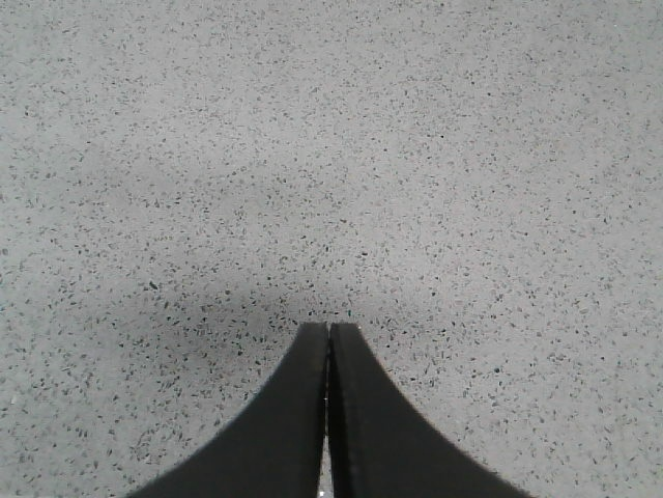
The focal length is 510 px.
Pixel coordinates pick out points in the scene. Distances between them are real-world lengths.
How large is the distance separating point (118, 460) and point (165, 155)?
169 millimetres

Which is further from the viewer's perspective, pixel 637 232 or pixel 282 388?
pixel 637 232

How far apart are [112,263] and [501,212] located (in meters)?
0.230

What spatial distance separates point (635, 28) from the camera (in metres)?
0.394

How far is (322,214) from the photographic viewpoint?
11.94 inches

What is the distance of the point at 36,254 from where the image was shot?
0.279 metres

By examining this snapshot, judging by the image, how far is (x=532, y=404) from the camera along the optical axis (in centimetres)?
27.0

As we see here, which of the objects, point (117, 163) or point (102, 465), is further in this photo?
point (117, 163)

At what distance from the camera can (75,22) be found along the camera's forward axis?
34.8cm

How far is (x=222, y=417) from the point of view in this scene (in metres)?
0.254

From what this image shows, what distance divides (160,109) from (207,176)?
59 millimetres

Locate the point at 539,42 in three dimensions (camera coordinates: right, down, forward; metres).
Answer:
(0.155, -0.143, 0.379)

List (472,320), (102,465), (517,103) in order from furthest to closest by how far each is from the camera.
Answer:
(517,103) > (472,320) > (102,465)

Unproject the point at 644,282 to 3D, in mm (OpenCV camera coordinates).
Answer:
(187, 27, 305)

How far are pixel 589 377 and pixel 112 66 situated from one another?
0.343 m

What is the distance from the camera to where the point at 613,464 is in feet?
0.864

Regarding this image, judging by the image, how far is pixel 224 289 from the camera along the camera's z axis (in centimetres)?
27.9

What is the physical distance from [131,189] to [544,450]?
266mm

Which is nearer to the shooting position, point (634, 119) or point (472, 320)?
point (472, 320)

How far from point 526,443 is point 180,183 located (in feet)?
0.778

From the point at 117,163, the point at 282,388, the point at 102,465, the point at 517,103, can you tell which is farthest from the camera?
the point at 517,103

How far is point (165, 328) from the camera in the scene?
0.268 m

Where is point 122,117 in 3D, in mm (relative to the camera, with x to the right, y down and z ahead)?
(-128, -74, 320)
